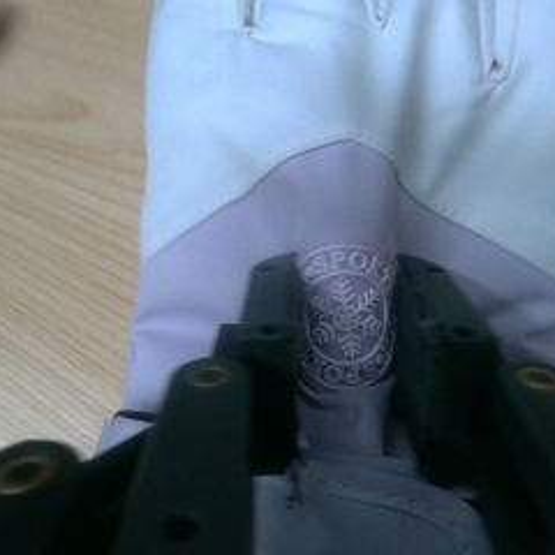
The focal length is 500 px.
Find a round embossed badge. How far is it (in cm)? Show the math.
Pixel: (348, 274)
Endpoints: (345, 246), (345, 387)
Size in the image = 387 - 246 = 141 px
Real size ≈ 2.5 cm
Distance = focal length · real size / size in the image = 500 · 2.5 / 141 = 8.9 cm
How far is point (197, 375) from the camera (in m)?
0.070
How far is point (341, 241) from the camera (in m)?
0.092
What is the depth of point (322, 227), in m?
0.092
